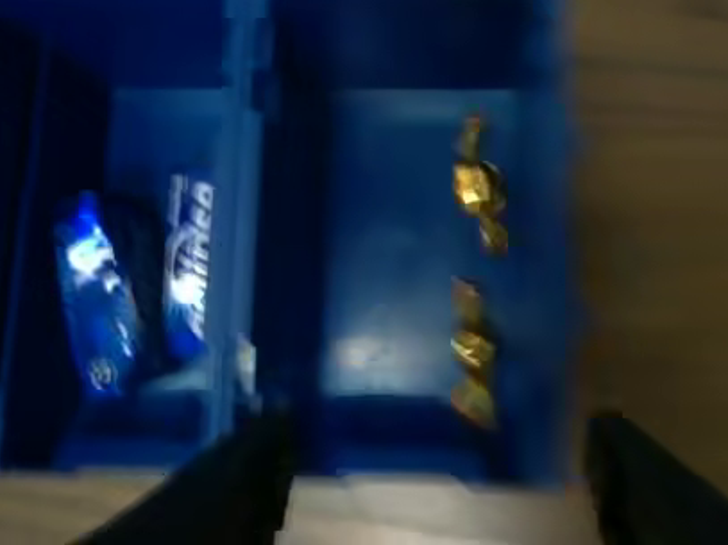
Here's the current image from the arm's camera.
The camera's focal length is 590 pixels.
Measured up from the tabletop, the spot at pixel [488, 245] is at 0.000 m.
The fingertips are 0.153 m off the tabletop.
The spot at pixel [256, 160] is 0.080 m above the tabletop.
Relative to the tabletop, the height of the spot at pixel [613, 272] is 0.000 m.
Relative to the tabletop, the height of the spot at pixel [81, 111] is 0.024 m.
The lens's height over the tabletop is 0.256 m.
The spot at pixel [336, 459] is 0.028 m above the tabletop.
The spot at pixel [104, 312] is 0.038 m above the tabletop.
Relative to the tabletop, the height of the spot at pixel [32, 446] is 0.031 m.
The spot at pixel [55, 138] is 0.038 m above the tabletop.
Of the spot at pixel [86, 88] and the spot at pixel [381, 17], the spot at pixel [86, 88] is lower.
